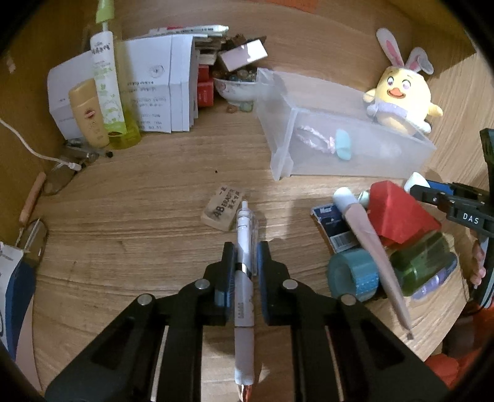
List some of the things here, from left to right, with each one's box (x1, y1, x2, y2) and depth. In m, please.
red paper object: [197, 78, 214, 107]; 0.246 m
red paper object: [198, 64, 210, 82]; 0.228 m
beige eraser: [201, 185, 244, 231]; 0.145 m
white bowl: [214, 78, 257, 106]; 0.267 m
clear plastic bin: [255, 68, 436, 180]; 0.139 m
teal tape roll: [327, 248, 379, 302]; 0.093 m
red paper object: [368, 181, 441, 246]; 0.131 m

